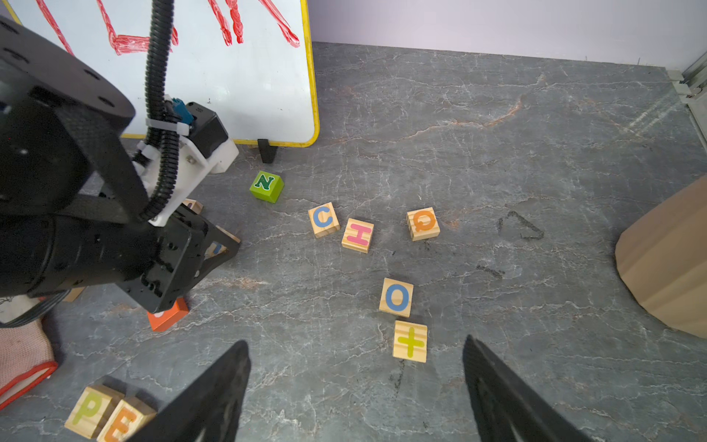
How far does the arm still need to advance before the fingertips are even with the block seen at x=411, y=333 (mm)?
99 mm

Which way is the block seen at x=411, y=333, left or right of the gripper jaws?
right

